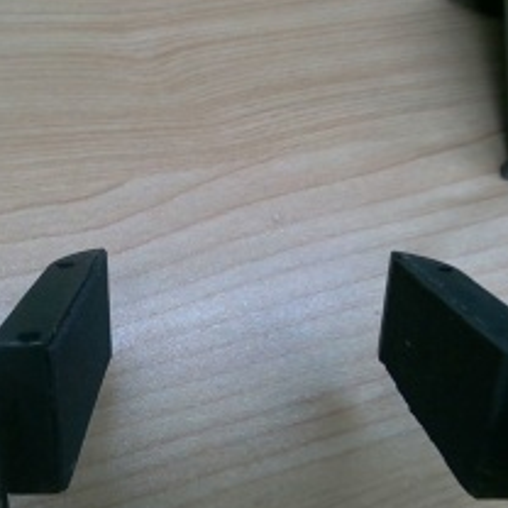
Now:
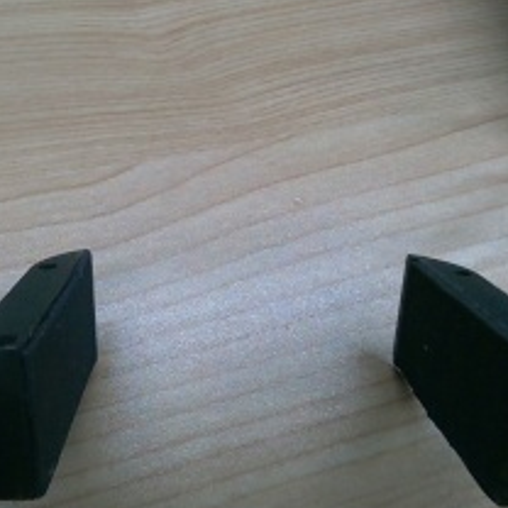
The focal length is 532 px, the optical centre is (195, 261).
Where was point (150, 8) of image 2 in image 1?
[139, 32]
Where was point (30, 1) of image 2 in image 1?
[24, 21]
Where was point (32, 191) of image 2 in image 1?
[28, 204]
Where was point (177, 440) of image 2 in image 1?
[164, 439]
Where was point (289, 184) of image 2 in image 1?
[268, 202]
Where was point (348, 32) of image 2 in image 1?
[323, 62]
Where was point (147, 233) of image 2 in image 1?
[137, 246]
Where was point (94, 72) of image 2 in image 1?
[85, 91]
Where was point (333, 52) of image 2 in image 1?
[310, 80]
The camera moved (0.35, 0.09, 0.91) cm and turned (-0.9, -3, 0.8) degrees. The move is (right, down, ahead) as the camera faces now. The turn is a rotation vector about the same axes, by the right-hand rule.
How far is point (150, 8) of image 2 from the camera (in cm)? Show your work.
Same point in image 1: (139, 32)
Lens distortion: small
Without the rotation = (139, 32) rotated by (0.9, 3, -0.8) degrees = (163, 24)
Disparity in y = 24 - 8 = 16 px
Pixels from centre = 24 - 261 = -237 px
Depth = (focal length * move down - pixels from centre * move ahead) / disparity = (532 * 0.09 - (-237) * 0.91) / 16 = (47.88 - (-215.67)) / 16 = 263.55 / 16 = 16.5 cm
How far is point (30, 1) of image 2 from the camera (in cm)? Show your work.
Same point in image 1: (24, 21)
Lens distortion: small
Without the rotation = (24, 21) rotated by (0.9, 3, -0.8) degrees = (50, 17)
Disparity in x = 50 - 30 = 20 px
Pixels from centre = 50 - 195 = -145 px
Depth = (focal length * move right - pixels from centre * move ahead) / disparity = (532 * 0.35 - (-145) * 0.91) / 20 = (186.2 - (-131.95)) / 20 = 318.15 / 20 = 15.9 cm
